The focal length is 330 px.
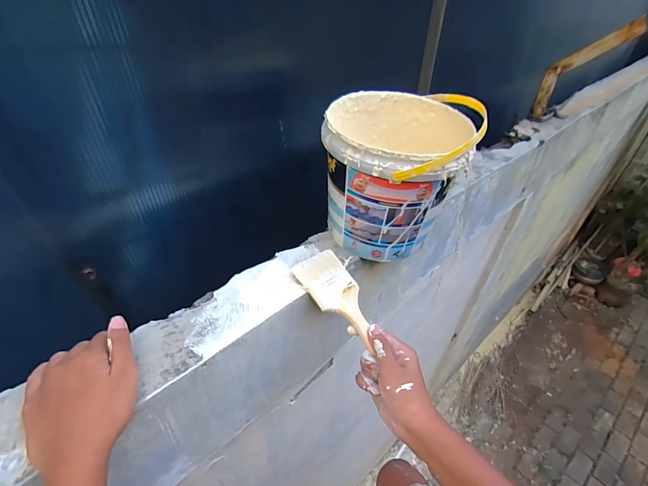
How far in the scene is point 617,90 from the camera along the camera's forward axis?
46.71 inches

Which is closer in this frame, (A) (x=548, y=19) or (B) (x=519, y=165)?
(B) (x=519, y=165)

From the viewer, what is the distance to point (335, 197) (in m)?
0.489

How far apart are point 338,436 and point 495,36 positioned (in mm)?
1231

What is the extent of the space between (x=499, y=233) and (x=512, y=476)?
5.249 feet

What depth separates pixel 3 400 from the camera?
1.102 ft

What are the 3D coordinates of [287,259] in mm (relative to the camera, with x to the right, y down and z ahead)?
(-55, 27, 504)

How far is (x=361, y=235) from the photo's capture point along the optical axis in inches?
19.29

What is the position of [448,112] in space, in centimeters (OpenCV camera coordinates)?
(18.5, -19.1, 49.2)

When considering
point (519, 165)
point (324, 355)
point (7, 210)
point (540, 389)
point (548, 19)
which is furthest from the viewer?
point (540, 389)

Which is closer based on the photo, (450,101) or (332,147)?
(332,147)

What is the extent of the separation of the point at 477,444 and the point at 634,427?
3.055ft

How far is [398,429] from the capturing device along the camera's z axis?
383mm

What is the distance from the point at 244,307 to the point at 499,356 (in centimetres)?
242.6

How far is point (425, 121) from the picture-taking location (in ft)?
1.710

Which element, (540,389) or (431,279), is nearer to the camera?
(431,279)

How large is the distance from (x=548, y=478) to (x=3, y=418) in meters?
2.385

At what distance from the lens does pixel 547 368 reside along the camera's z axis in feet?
7.383

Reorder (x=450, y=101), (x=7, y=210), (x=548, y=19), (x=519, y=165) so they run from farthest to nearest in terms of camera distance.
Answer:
(x=548, y=19) → (x=519, y=165) → (x=450, y=101) → (x=7, y=210)

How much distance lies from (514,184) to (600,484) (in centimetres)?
195.1

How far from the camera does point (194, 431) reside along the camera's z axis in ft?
1.383

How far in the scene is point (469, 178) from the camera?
71.0 cm

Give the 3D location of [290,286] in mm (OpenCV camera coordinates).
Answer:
(-45, 62, 461)
